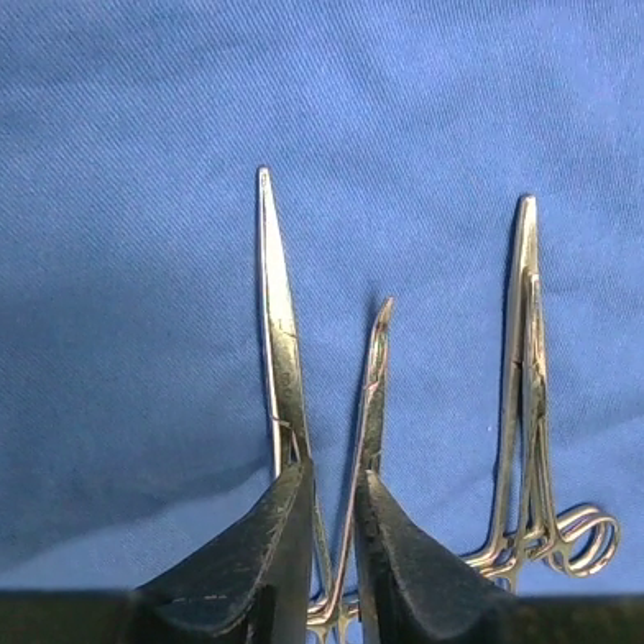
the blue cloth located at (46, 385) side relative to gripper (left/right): left
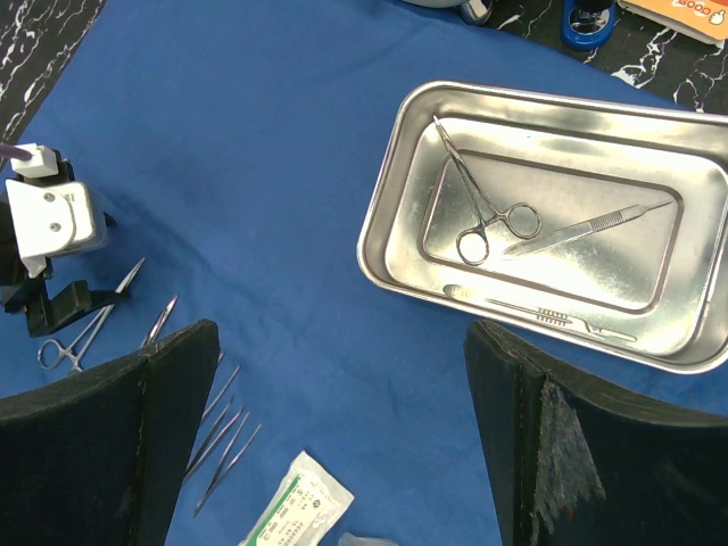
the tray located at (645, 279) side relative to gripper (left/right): right
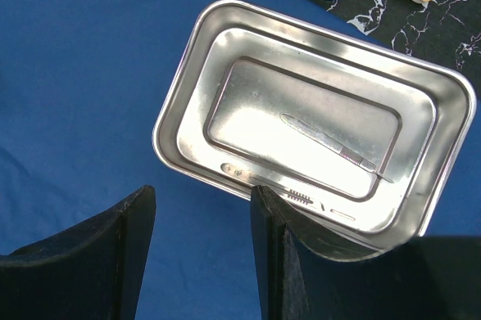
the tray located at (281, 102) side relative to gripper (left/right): right
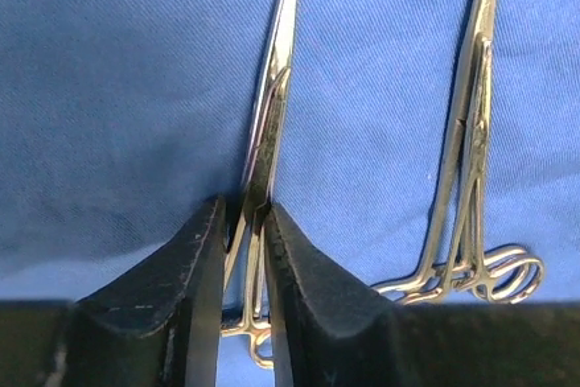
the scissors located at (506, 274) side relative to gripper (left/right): right
